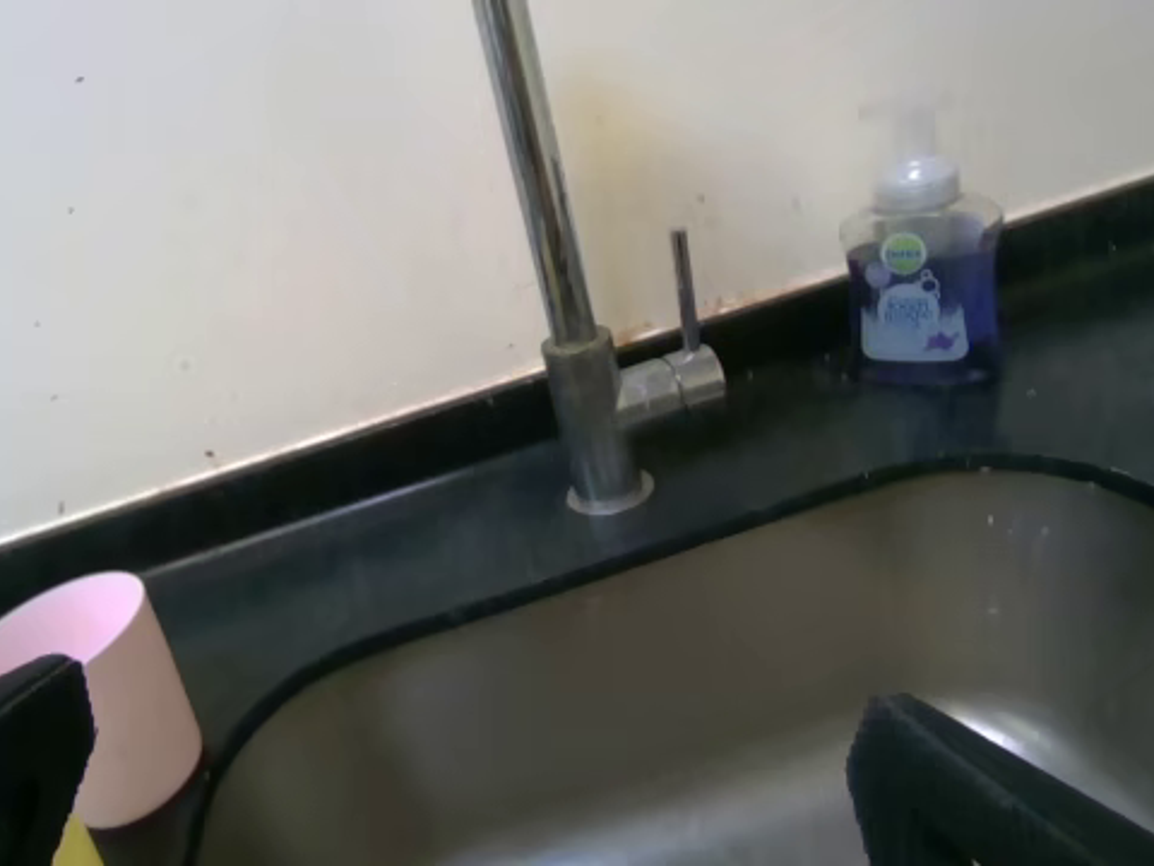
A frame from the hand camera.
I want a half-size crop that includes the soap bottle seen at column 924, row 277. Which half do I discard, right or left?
left

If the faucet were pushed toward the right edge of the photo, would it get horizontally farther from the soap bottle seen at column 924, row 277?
no

